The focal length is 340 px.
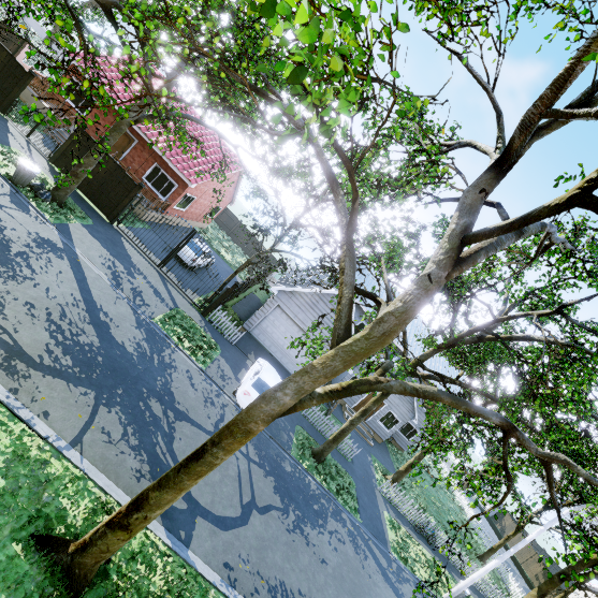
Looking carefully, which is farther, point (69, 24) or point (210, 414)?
point (210, 414)

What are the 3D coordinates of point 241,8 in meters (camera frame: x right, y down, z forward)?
(-1.34, -6.80, 8.36)

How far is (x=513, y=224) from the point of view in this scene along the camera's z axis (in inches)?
176

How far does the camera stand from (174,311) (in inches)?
648

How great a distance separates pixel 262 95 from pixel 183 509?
10029 millimetres

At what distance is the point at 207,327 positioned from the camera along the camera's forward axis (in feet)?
58.8

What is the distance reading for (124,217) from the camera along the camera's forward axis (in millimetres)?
18098

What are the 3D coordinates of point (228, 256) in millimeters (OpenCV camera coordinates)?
(-6594, -3942, 32679)

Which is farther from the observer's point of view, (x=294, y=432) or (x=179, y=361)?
(x=294, y=432)

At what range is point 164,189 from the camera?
23.2m

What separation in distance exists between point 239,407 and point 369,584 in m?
8.31

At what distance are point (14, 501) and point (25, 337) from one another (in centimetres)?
437

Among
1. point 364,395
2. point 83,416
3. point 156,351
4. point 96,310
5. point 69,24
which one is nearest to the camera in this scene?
point 69,24

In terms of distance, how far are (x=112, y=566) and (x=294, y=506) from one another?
733 cm

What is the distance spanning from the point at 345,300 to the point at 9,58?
2179cm

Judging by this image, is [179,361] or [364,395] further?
[364,395]

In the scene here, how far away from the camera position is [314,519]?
506 inches

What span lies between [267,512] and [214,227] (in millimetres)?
31098

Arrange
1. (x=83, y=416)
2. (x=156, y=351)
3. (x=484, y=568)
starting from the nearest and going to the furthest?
(x=83, y=416) → (x=156, y=351) → (x=484, y=568)

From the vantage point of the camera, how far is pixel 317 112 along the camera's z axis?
14.7ft

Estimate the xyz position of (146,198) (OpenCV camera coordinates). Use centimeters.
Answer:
(-922, -607, 2146)

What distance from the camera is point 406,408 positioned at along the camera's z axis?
25923 millimetres

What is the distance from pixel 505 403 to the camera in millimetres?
14029
